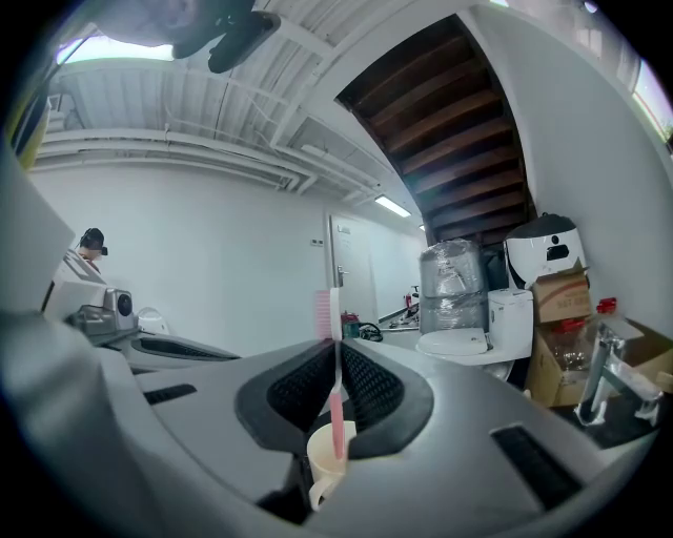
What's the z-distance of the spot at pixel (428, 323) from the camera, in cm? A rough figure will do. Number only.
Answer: 120
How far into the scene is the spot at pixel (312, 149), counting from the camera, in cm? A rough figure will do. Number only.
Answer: 153
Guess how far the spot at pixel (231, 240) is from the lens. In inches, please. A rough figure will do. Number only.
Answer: 65
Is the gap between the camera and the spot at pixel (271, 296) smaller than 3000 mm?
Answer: Yes
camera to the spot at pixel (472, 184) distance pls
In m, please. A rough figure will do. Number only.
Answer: 1.31
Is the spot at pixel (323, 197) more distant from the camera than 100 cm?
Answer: Yes
